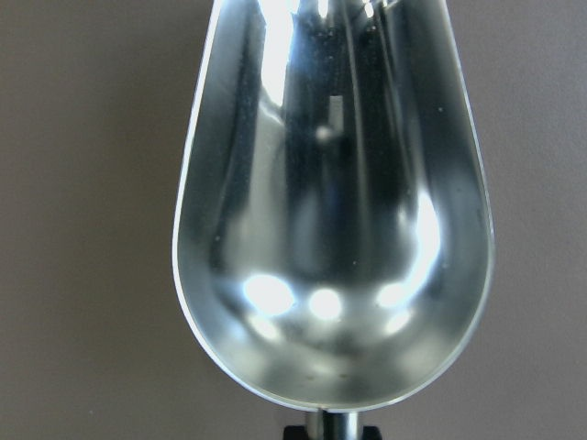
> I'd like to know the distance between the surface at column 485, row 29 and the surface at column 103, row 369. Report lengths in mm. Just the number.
214
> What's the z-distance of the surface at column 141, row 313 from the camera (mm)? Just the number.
186
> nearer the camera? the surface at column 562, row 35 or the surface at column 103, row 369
surface at column 562, row 35
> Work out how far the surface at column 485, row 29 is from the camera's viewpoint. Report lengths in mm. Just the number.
161
